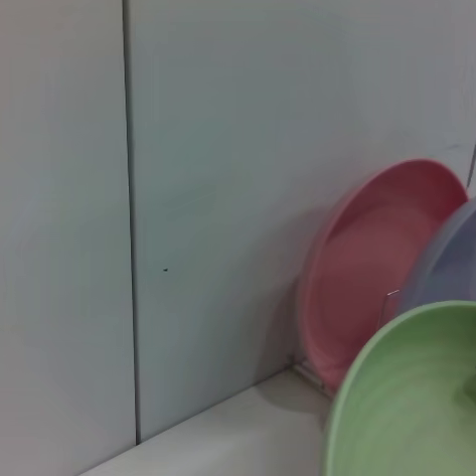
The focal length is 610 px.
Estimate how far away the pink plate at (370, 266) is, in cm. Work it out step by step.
Physical size ≈ 17.1 cm
Opposite edges: (303, 347), (432, 161)
Size in the image = √((432 - 303)² + (347 - 161)²) = 226 px
Depth = focal length · physical size / size in the image = 610 · 17.1 / 226 = 46.2 cm
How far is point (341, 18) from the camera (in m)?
0.439
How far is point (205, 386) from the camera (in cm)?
48.4
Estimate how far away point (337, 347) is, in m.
0.487
